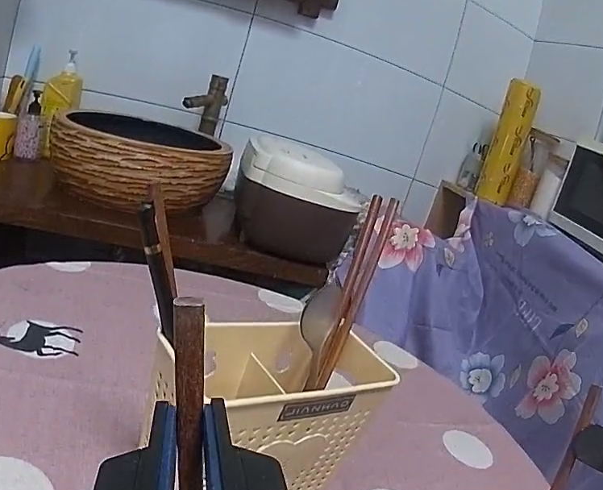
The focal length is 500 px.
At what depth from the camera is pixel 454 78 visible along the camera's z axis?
139.9 centimetres

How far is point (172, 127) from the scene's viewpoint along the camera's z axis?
1129 mm

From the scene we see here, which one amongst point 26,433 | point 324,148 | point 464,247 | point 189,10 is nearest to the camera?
point 26,433

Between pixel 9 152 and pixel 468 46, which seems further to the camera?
pixel 468 46

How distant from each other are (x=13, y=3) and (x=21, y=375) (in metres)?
1.007

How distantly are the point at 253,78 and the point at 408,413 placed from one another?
37.91 inches

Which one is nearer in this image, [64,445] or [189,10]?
[64,445]

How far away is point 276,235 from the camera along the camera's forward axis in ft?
2.961

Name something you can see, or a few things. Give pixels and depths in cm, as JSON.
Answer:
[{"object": "rice cooker", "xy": [293, 206], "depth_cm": 87.1}, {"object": "cream perforated utensil holder", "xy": [317, 425], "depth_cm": 27.1}, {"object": "purple floral cloth", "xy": [592, 328], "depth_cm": 86.4}, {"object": "dark brown wooden chopstick", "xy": [189, 360], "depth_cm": 10.9}, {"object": "sink basin", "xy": [139, 159], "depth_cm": 82.1}]

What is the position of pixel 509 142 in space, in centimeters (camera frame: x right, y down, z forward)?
(58.3, -28.5, 126.6)

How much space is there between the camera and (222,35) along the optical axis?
1182mm

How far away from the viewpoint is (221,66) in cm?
121.1

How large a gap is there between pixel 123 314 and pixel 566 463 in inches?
19.27

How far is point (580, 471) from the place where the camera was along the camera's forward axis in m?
0.735

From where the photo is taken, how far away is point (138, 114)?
1.191m

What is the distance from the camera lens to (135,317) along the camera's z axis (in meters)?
0.554

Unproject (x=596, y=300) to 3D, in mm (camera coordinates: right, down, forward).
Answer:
(617, 94, 887)

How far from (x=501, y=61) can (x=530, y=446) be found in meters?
1.127
